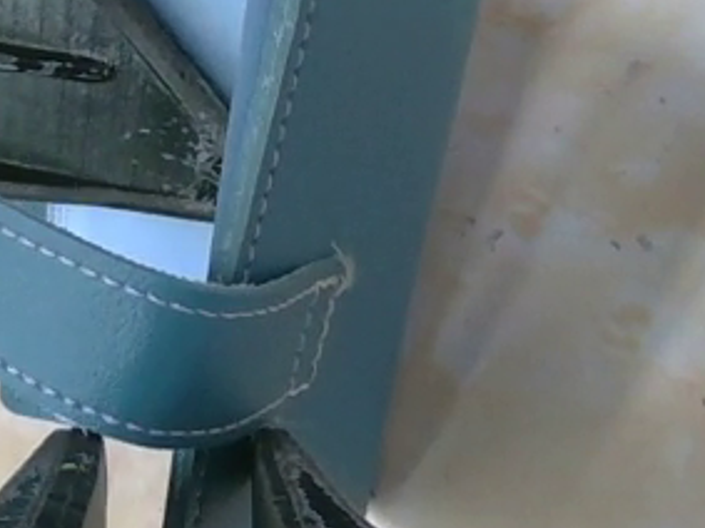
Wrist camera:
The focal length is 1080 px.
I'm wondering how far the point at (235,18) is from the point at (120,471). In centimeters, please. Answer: 13.4 centimeters
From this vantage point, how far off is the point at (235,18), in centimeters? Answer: 15.8 centimeters
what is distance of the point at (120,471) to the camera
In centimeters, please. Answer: 25.3 centimeters
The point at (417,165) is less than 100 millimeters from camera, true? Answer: no
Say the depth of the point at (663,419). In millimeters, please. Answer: 185 millimeters
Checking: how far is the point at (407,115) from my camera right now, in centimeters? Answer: 15.6 centimeters
